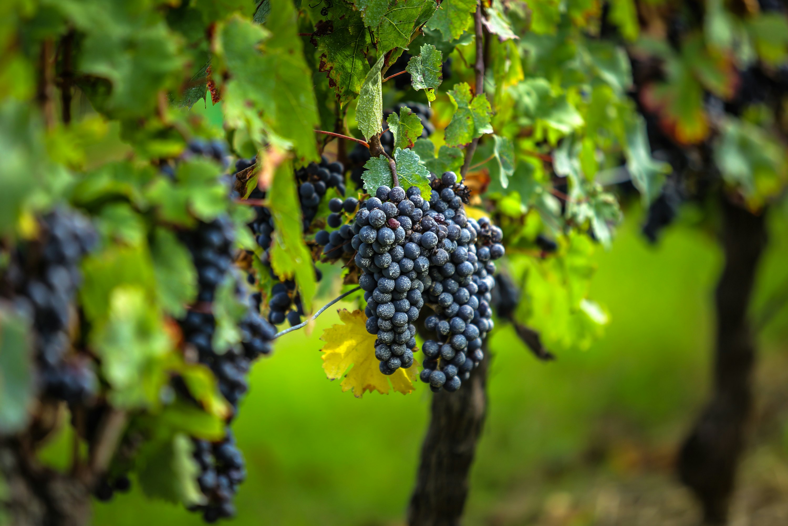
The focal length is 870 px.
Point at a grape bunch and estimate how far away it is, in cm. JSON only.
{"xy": [457, 285], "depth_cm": 65.5}
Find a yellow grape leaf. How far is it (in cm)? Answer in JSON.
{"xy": [360, 358], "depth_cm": 67.9}
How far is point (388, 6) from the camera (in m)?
0.657
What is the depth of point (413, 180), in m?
0.650
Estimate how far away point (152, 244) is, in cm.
52.1
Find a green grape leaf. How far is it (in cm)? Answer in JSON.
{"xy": [269, 80], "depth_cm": 56.6}
